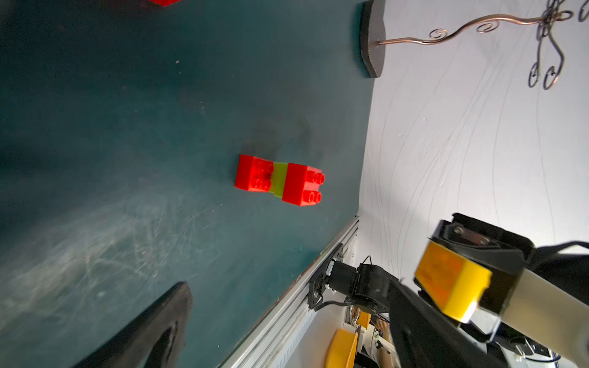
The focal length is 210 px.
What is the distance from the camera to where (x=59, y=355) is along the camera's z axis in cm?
11.2

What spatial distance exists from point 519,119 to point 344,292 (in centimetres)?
59.5

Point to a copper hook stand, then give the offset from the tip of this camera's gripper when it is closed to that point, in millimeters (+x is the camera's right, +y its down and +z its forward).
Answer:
[371,40], offset (176, -336, 361)

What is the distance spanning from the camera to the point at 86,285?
11.7 centimetres

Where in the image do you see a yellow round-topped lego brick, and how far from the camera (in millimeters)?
[451,286], 127 millimeters

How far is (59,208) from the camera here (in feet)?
0.336

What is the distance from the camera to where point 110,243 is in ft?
0.403

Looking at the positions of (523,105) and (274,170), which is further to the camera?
(523,105)

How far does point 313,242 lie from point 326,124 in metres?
0.212

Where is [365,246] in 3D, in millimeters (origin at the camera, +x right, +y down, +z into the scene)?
(263, 227, 737)

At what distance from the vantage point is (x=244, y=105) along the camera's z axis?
7.72 inches

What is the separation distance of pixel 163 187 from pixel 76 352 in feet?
0.321

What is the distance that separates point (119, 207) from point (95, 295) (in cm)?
5.0

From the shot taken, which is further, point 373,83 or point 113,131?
point 373,83

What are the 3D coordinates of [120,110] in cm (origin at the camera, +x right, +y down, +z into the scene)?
(-9.7, -3.6, 11.7)

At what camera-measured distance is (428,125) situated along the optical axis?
608 mm

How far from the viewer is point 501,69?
1.725 feet

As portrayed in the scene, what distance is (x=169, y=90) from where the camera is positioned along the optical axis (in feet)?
0.450
